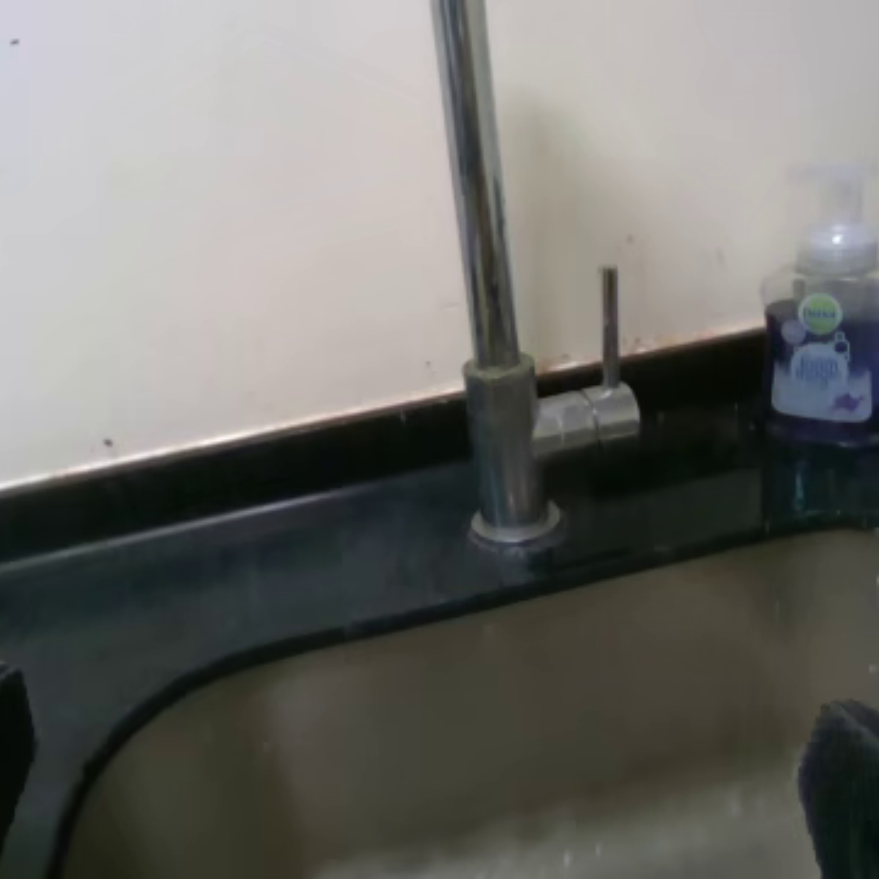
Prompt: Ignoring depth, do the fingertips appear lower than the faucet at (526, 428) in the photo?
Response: yes

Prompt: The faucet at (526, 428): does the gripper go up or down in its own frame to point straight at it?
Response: down

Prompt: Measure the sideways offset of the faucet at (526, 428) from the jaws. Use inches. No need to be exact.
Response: right: 2 in

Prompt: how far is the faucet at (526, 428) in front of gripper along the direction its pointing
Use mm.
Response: 309 mm

